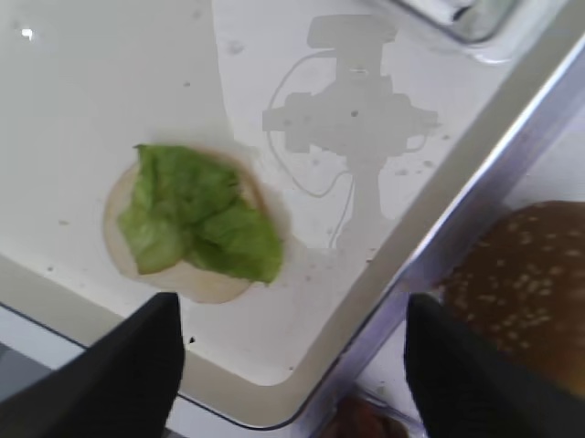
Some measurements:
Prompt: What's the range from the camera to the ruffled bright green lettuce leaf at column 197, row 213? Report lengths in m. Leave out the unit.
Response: 0.216

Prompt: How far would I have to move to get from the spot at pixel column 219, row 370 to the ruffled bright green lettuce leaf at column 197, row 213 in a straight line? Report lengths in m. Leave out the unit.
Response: 0.119

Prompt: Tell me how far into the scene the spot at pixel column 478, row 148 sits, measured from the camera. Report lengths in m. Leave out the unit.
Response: 0.212

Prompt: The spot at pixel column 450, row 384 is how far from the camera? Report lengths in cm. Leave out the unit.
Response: 9.0

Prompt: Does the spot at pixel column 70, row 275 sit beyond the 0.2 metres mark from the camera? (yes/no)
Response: Yes

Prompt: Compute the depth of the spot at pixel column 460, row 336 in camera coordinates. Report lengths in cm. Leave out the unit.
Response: 9.3

